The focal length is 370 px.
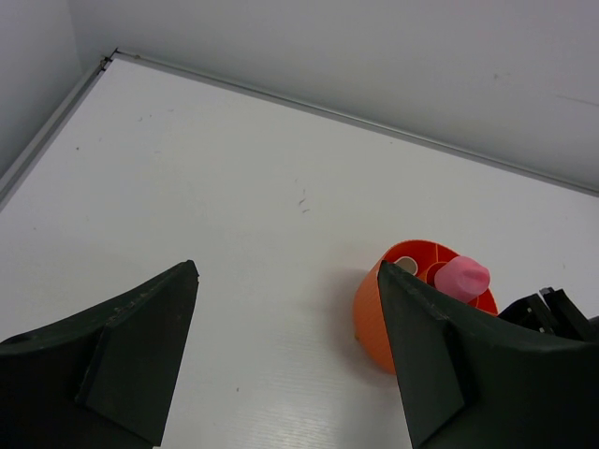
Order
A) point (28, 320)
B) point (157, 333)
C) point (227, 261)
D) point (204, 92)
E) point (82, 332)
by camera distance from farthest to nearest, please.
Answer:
point (204, 92)
point (227, 261)
point (28, 320)
point (157, 333)
point (82, 332)

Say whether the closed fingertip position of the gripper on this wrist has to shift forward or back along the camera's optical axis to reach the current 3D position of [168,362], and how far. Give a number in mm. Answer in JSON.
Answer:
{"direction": "back", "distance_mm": 31}

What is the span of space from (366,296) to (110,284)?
28.3cm

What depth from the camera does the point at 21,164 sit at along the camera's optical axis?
1.610ft

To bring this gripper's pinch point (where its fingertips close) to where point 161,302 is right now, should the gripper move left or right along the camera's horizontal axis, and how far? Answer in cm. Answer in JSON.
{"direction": "left", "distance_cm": 3.7}

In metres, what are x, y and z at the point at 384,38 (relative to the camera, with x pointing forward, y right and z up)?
(0.629, 0.140, 0.321)

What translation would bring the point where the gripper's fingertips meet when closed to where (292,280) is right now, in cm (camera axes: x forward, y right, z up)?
(31.7, -0.7, -5.2)

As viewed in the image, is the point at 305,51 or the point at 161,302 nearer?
the point at 161,302

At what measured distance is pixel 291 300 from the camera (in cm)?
44.9

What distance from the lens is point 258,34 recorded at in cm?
63.7

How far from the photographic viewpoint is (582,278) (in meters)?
0.610

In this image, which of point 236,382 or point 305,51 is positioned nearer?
point 236,382

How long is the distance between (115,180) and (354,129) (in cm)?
41.3

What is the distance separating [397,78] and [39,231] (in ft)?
2.020

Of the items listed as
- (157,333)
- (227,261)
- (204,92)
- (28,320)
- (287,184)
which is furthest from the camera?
(204,92)

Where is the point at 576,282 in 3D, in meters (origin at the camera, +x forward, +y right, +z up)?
(0.600, 0.451, -0.096)

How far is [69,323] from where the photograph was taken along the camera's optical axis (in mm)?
86

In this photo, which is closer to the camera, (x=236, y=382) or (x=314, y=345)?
(x=236, y=382)

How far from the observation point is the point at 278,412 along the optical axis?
14.68 inches

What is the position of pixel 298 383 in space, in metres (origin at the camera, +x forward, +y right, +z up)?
(0.394, -0.005, -0.172)

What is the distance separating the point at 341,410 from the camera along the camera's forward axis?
1.282 feet

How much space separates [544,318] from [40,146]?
2.034ft

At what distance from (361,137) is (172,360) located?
607 mm

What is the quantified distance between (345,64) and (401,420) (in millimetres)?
576

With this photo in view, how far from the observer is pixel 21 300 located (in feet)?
1.212

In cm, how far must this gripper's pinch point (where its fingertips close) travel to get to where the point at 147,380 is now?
6.5

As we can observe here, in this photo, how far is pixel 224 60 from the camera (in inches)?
26.71
